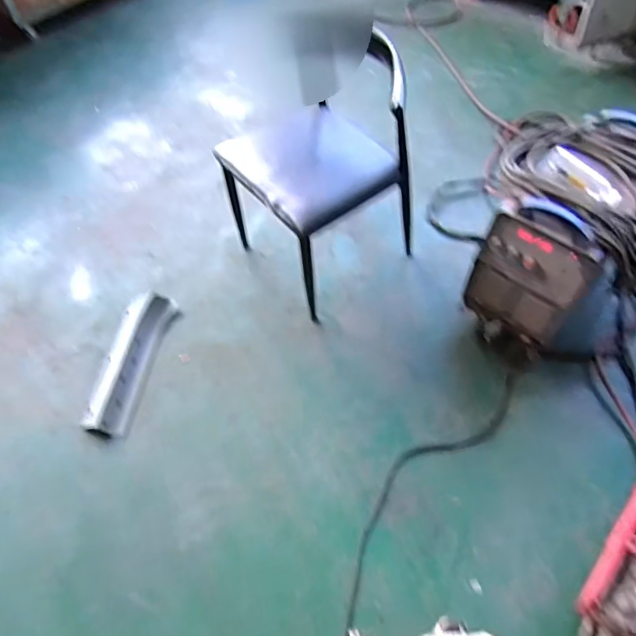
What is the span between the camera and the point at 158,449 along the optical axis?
62.05 inches

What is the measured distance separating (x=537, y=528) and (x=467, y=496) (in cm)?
19.4

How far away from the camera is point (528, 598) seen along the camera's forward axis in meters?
1.314

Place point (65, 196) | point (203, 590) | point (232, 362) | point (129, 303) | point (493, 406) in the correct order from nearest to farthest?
point (203, 590) → point (493, 406) → point (232, 362) → point (129, 303) → point (65, 196)

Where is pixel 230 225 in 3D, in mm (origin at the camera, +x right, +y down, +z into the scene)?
(-336, -354, 2038)

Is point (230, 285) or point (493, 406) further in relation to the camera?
point (230, 285)

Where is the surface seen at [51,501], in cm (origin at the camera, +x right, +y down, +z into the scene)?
(-76.3, 52.6, 152.4)

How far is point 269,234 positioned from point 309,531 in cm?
107.7

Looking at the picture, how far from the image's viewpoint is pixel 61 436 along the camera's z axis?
5.411 ft

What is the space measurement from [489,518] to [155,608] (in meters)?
0.894

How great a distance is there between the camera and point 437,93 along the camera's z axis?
95.34 inches

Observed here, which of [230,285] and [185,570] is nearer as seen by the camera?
[185,570]

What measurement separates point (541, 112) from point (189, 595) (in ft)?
7.394

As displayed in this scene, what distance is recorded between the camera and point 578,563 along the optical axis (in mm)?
1362

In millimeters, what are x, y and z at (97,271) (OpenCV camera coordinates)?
(-827, -174, 1989)

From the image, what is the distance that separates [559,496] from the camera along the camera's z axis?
4.746ft

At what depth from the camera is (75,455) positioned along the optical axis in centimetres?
160.9

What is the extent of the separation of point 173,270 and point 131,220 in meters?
0.335

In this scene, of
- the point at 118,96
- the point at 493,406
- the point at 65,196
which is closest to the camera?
the point at 493,406

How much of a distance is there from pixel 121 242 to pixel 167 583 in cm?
127.1

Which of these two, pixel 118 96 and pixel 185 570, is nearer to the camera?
pixel 185 570

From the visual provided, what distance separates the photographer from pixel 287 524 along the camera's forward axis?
1.419m

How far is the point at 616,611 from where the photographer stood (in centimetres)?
111.8
